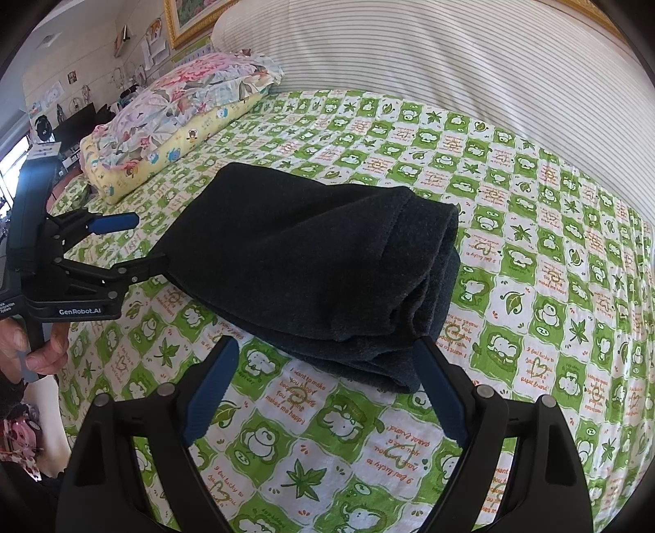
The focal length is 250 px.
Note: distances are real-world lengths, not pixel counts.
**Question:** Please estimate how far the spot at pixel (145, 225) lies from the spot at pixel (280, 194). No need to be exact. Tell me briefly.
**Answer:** Around 274mm, point to point.

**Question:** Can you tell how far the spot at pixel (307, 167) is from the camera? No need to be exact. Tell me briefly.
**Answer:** Maybe 336mm.

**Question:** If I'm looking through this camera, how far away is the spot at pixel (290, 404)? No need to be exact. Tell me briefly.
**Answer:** 151mm, roughly.

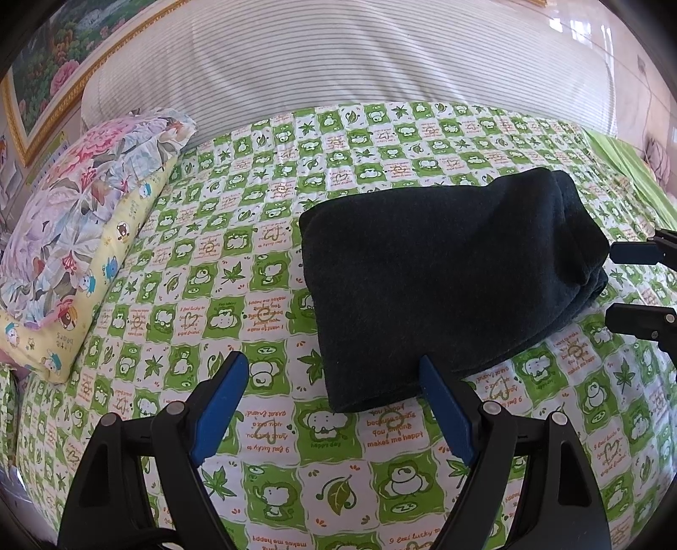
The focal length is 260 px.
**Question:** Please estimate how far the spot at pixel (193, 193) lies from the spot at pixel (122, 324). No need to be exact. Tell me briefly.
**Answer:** Around 239mm, point to point.

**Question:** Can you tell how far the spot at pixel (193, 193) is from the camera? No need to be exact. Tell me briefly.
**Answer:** Maybe 365mm.

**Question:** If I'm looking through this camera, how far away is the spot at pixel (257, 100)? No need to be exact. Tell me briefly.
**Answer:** 371mm, roughly.

